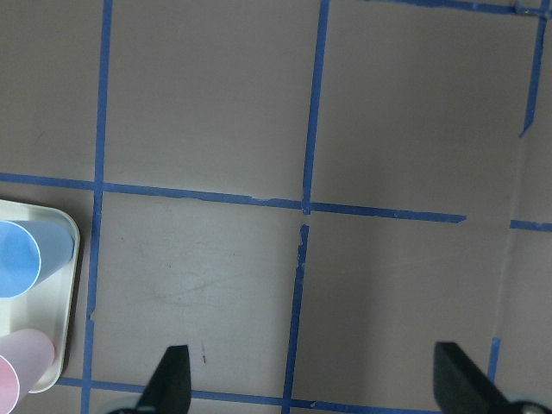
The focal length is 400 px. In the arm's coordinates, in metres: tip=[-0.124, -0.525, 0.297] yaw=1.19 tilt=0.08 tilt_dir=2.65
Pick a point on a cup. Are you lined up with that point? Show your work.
Cup: pixel (50, 252)
Going straight down, the gripper lands at: (289, 249)
Gap right in the image: about -0.242 m
Gap up in the image: about 0.011 m
Image right, in the arm's axes = (cos(yaw), sin(yaw)) = (cos(1.19), sin(1.19)) = (0.372, 0.928)
Image up, in the arm's axes = (-sin(yaw), cos(yaw)) = (-0.928, 0.372)
Move = gap right * image right + gap up * image up = -0.242 * (0.372, 0.928) + 0.011 * (-0.928, 0.372) = (-0.100, -0.220) m
Target = tip + move = (-0.124, -0.525) + (-0.100, -0.220) = (-0.224, -0.745) m
Distance to move = sqrt((-0.100)^2 + (-0.220)^2) = 0.242 m
Lined up (within 0.02 m)? 0.242 >= 0.02, so no
